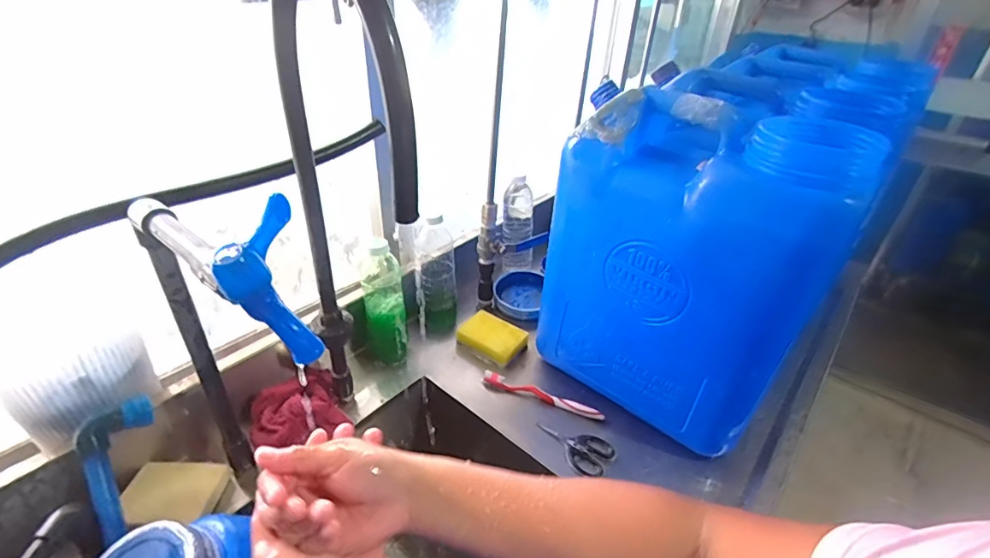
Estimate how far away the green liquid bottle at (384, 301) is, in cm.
73.3
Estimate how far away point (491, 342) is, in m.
0.78
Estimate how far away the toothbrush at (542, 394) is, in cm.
71.3
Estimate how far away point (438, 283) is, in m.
0.77
